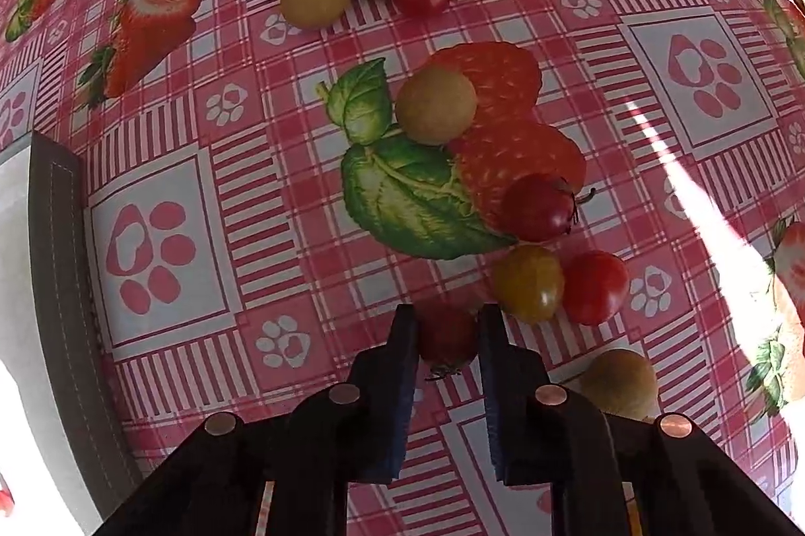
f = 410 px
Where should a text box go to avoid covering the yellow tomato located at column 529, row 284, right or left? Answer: Left
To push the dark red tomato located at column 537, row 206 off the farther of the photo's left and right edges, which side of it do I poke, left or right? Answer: Right
